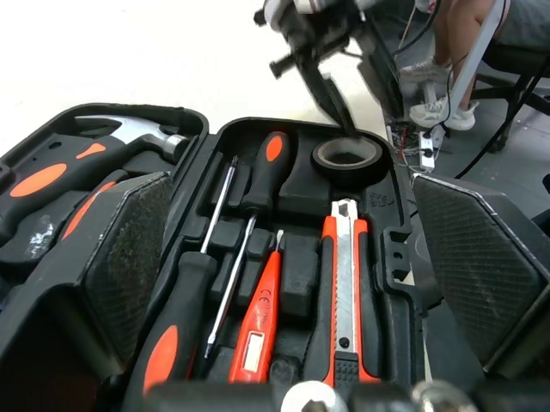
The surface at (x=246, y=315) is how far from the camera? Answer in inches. 6.9 in.
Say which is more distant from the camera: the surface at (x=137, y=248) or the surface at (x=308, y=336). The surface at (x=308, y=336).
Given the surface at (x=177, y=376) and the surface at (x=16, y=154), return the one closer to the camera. The surface at (x=177, y=376).
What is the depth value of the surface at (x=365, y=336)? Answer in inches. 6.5 in.
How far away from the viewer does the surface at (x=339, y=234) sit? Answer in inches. 8.1 in.
